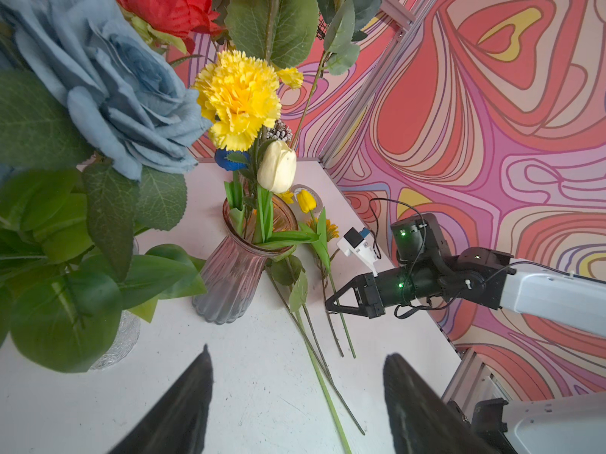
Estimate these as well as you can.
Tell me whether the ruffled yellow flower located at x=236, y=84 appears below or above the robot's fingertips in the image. Above
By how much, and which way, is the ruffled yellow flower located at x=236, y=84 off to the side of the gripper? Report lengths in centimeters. 4.2 centimeters left
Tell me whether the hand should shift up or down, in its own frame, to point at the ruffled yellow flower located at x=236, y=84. Up
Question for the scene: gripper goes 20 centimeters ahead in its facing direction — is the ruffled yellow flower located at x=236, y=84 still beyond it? No
